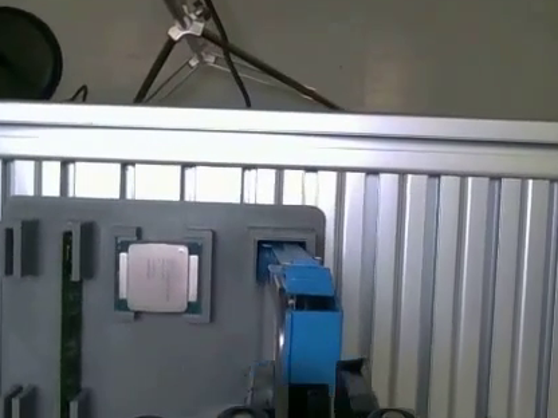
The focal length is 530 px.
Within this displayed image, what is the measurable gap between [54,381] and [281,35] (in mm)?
960

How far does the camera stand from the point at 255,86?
1117mm

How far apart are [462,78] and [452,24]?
4.66 inches

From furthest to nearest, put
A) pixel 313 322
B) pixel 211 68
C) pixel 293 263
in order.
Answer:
pixel 211 68 → pixel 293 263 → pixel 313 322

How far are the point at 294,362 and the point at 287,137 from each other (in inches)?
7.45

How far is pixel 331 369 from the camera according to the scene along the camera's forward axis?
18.4 cm

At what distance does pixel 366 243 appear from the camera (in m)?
0.346

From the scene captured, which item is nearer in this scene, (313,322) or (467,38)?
(313,322)

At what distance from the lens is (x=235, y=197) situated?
1.119 feet

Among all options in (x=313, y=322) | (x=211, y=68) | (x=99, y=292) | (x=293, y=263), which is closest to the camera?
(x=313, y=322)

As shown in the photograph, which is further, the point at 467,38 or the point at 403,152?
the point at 467,38

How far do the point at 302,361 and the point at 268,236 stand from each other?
0.146 meters

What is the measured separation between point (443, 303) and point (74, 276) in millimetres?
234

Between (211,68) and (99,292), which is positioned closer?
(99,292)

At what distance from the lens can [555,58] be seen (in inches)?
45.90

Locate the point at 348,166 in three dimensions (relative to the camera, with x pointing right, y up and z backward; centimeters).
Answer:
(4.5, 2.7, -34.2)

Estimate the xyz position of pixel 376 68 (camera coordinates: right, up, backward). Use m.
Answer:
(0.212, 0.306, -1.157)

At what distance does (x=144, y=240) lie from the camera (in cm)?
32.4

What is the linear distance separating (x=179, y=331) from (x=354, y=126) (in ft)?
0.572

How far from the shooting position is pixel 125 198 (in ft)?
1.096

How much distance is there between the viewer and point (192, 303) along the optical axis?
1.069 feet

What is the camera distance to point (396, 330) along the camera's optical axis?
34.8 centimetres

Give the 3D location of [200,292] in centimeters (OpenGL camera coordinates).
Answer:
(-4.9, -5.2, -32.6)
